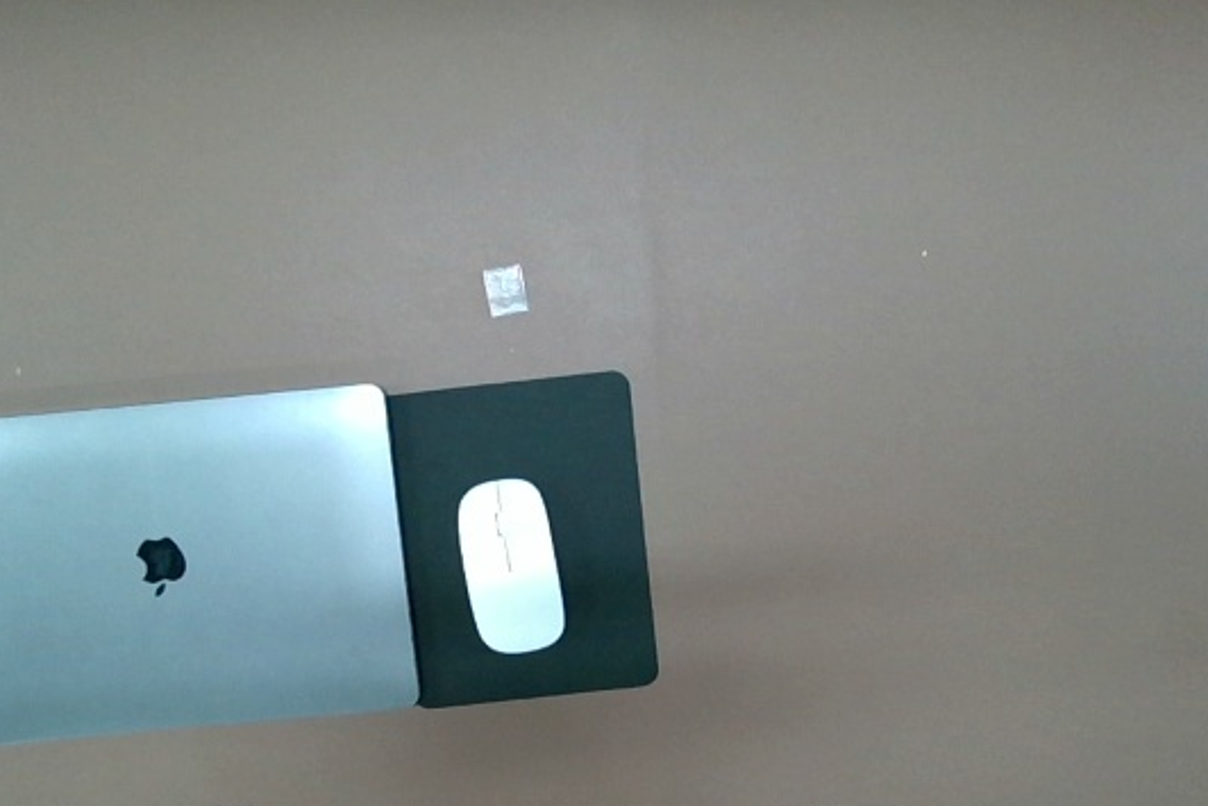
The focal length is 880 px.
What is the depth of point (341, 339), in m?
0.551
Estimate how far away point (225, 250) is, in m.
0.544
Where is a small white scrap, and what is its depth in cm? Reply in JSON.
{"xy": [505, 284], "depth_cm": 54.8}
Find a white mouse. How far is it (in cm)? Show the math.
Location: (505, 534)
Opposite edges: (496, 482), (524, 653)
Size in the image = √((524 − 496)² + (653 − 482)²) = 173 px
True size ≈ 11.2 cm
Depth = focal length × true size / size in the image = 880 × 11.2 / 173 = 57.0 cm
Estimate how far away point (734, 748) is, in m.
0.586
